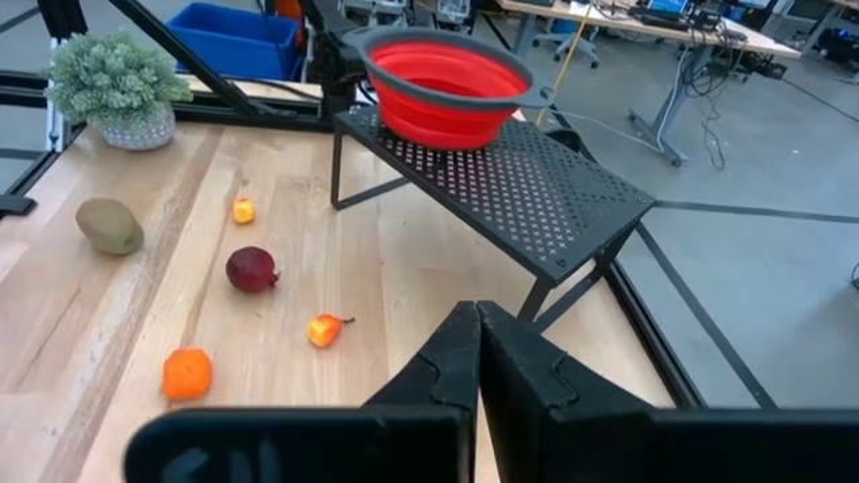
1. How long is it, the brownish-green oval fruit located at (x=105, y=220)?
6.7 centimeters.
